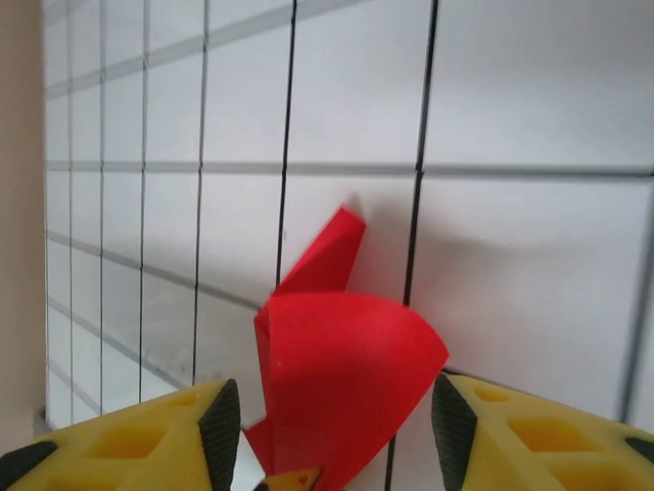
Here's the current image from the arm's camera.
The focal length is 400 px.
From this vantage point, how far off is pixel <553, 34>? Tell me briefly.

Somewhere near 0.167 m.

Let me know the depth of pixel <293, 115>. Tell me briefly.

Its depth is about 0.264 m.

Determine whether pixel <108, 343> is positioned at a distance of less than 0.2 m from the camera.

No.

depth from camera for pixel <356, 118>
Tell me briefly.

Estimated at 0.233 m.

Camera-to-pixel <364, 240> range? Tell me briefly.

0.234 m.

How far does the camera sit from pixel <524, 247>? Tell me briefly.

Estimated at 0.179 m.

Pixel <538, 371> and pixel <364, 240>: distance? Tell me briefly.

Roughly 0.109 m in a straight line.

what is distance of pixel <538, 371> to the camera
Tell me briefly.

Somewhere near 0.178 m.

